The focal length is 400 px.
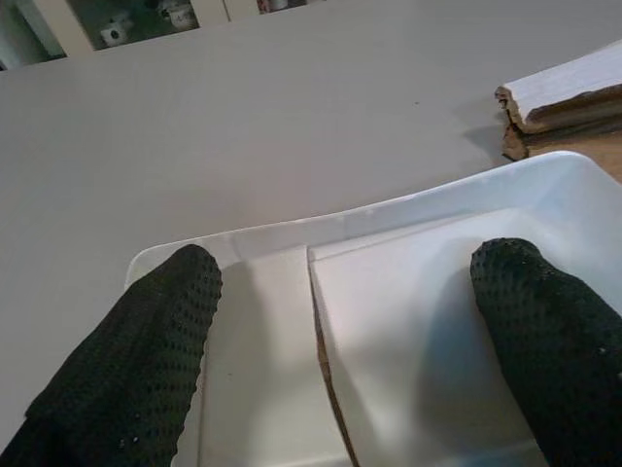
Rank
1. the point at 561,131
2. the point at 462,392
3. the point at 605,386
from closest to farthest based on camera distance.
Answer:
1. the point at 605,386
2. the point at 462,392
3. the point at 561,131

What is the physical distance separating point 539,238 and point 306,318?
0.07m

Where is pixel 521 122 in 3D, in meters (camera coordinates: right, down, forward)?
(0.082, -0.045, 0.156)

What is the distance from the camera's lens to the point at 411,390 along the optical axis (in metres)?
0.09

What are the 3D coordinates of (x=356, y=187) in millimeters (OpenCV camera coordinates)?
(19, -22, 180)

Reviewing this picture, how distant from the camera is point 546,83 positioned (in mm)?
161

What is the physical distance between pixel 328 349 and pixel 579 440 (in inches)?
1.94

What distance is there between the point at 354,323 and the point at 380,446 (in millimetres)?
27

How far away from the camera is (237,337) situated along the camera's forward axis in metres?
0.10

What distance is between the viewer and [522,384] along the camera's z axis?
0.242 feet

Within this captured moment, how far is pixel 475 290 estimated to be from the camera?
0.09 metres

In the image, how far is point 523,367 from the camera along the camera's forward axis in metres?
0.07

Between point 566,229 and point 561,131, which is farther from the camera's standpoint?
point 561,131

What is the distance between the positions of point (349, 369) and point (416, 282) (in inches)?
1.12

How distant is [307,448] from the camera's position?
0.274 ft

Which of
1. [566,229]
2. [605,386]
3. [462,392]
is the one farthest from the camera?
[566,229]

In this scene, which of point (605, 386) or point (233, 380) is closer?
point (605, 386)

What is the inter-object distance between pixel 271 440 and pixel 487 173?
0.292 feet

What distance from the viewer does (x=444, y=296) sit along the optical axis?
9.8cm

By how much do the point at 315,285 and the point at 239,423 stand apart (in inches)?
1.49

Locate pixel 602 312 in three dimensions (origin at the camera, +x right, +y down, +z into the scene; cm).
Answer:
(4.6, 1.2, 6.3)

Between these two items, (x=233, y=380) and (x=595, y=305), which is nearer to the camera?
(x=595, y=305)

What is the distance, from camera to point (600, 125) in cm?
15.1
